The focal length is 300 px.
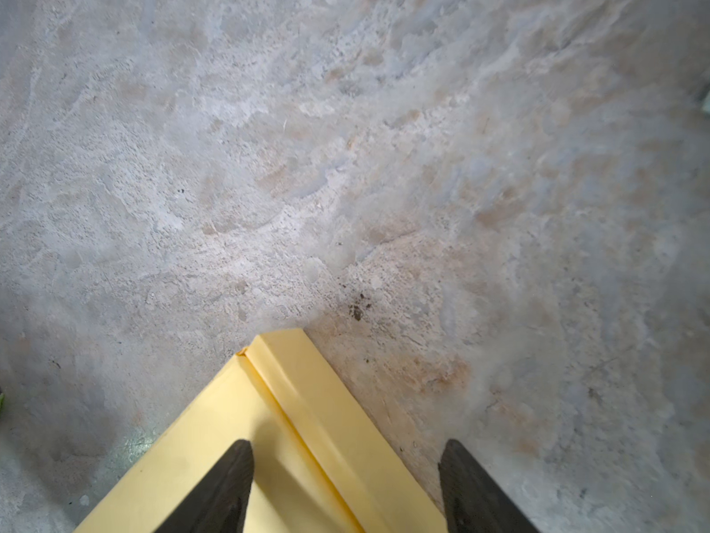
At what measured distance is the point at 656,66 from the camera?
10.8 centimetres

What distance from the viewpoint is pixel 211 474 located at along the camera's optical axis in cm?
7.4

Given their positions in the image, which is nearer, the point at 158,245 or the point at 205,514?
the point at 205,514

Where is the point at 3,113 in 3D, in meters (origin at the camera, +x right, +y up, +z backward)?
(-0.254, 0.105, -0.211)

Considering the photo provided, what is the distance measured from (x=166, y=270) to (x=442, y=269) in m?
0.147

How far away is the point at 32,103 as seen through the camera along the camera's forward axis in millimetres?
202

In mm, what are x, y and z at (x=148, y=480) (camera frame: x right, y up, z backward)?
(-79, -77, -106)

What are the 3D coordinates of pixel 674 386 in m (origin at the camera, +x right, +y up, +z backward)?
(0.105, -0.037, -0.102)

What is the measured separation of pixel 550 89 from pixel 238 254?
14.5 centimetres

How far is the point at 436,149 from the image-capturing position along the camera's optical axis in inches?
4.97

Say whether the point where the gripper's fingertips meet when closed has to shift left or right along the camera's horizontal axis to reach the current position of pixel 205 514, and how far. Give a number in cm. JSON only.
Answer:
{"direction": "left", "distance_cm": 2.7}

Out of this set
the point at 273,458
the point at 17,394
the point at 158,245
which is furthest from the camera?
the point at 17,394

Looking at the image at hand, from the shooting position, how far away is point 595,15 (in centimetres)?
11.4

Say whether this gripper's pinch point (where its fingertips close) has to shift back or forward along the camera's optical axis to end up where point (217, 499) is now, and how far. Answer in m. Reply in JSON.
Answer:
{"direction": "back", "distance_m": 0.025}

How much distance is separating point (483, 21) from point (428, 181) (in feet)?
0.193

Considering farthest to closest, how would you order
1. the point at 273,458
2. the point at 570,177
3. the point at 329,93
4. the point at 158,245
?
the point at 158,245, the point at 329,93, the point at 570,177, the point at 273,458

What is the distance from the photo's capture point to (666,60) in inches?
4.23

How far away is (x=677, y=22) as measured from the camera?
0.352 feet

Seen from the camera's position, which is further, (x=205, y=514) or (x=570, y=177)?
(x=570, y=177)

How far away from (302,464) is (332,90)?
0.464ft

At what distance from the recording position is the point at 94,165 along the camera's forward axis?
0.183 meters

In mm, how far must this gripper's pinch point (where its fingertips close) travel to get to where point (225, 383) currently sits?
45

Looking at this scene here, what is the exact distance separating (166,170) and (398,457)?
18.3 centimetres

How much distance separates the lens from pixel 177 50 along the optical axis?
0.547 feet

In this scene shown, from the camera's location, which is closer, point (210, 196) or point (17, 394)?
point (210, 196)

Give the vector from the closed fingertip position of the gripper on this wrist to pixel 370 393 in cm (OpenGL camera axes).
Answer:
(1.2, 0.4, -3.8)

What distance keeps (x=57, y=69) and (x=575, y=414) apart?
1.096ft
